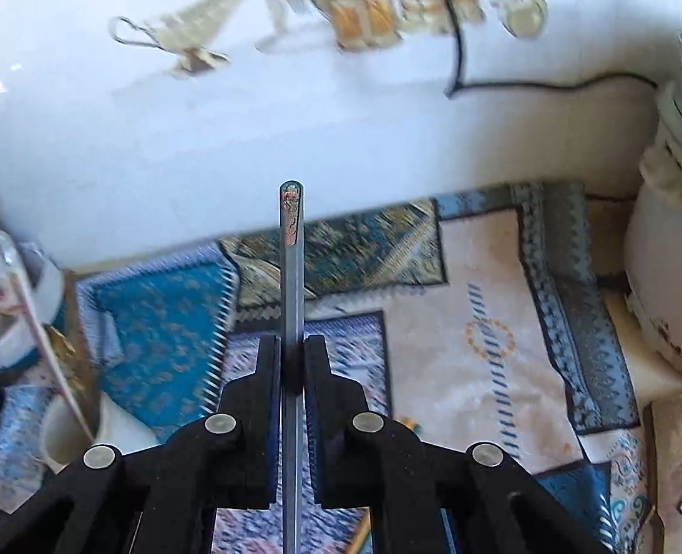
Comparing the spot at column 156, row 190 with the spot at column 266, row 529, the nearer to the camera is the spot at column 266, row 529.
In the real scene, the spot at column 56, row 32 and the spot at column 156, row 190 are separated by 8 in, point to point.
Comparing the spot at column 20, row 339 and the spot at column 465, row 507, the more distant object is the spot at column 20, row 339.
